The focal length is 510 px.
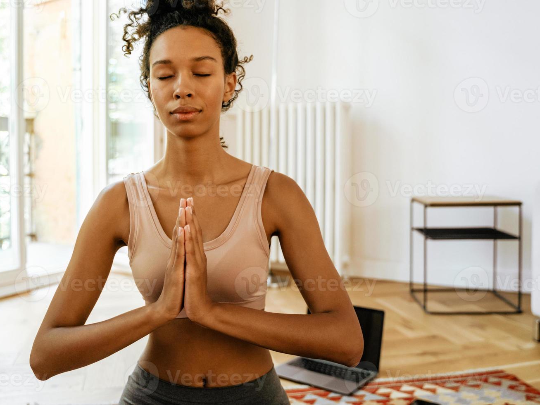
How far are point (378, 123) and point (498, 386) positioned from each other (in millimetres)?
2103

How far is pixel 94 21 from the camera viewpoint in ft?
12.4

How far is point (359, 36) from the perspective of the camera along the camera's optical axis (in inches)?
141

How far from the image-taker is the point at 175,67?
854 millimetres

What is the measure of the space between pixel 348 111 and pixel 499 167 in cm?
102

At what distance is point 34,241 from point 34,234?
0.21 ft

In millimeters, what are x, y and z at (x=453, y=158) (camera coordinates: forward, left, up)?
(3344, -1204, 286)

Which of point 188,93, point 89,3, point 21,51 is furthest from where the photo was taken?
point 89,3

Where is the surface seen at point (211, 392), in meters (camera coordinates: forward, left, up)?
(0.86, 0.10, -0.32)

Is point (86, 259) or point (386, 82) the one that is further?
point (386, 82)

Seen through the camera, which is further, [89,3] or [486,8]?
[89,3]

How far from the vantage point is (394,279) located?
11.7 feet

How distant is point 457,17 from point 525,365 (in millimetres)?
2219

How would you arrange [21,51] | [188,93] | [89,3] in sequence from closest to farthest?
[188,93]
[21,51]
[89,3]

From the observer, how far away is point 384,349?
2.24 meters

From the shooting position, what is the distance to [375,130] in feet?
11.7

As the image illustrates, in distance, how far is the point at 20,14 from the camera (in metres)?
3.08

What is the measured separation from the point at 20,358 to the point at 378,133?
2.55 metres

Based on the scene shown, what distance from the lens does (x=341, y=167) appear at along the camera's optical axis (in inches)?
135

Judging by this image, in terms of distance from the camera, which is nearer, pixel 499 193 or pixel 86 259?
pixel 86 259

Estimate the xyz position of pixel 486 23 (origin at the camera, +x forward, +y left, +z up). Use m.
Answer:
(3.18, -1.36, 1.12)

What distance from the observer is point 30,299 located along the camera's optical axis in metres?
3.04

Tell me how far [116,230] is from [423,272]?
2.97 meters
